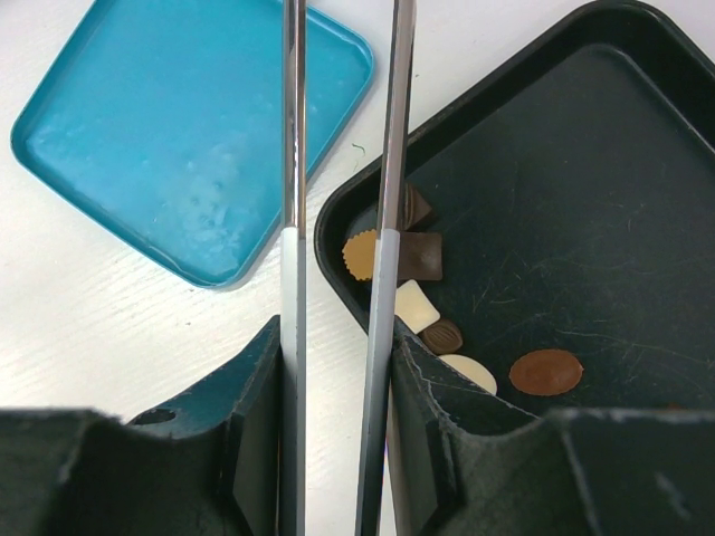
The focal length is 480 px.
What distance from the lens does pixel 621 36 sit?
0.288 metres

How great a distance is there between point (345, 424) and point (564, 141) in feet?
0.700

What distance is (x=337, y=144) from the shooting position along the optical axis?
0.302 metres

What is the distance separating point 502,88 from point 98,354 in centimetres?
29.5

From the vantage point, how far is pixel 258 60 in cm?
30.9

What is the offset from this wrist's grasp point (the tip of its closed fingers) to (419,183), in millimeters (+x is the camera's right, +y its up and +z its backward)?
(44, 68, -144)

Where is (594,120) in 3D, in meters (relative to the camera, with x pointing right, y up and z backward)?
(0.142, 0.089, -0.293)

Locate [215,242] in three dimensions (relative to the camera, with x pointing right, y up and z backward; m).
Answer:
(-0.089, 0.016, -0.298)

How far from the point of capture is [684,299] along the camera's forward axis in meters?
0.279

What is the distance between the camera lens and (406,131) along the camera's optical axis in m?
0.115

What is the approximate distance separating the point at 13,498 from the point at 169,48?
13.42 inches

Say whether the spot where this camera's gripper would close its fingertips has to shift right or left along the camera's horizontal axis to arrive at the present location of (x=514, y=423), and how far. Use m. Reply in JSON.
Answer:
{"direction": "right", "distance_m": 0.029}

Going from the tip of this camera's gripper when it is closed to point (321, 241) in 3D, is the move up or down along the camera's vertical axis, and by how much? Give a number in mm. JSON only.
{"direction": "up", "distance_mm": 32}

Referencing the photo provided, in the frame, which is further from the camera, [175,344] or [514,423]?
[175,344]

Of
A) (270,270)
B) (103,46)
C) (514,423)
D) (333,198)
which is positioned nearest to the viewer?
(514,423)

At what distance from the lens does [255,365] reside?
0.099m

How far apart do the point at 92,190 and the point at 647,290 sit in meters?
0.345

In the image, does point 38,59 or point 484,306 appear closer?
point 484,306

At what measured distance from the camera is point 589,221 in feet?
0.941

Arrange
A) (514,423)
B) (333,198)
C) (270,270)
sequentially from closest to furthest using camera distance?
1. (514,423)
2. (333,198)
3. (270,270)

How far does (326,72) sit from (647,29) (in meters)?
0.187

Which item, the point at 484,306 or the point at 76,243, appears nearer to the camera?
the point at 484,306

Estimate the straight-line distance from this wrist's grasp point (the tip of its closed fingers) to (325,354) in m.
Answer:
0.144

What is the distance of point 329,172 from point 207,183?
7.7 centimetres

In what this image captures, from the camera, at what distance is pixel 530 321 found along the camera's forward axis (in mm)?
282

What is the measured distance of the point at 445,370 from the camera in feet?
0.330

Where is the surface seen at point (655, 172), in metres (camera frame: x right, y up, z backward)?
(0.175, 0.056, -0.288)
